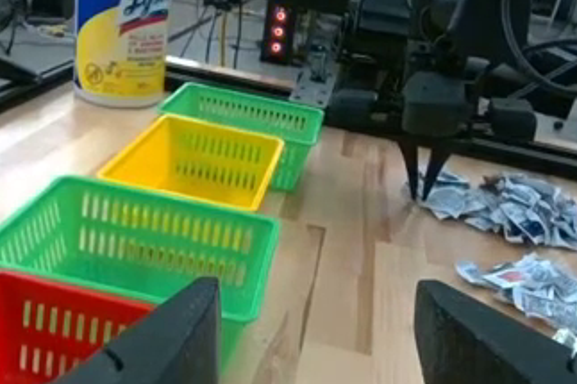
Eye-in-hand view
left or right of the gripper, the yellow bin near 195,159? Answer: left
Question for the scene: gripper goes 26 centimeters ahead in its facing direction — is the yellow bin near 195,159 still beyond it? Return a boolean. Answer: true
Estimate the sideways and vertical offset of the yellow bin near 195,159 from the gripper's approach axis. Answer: 7.5 centimeters left and 8.2 centimeters down
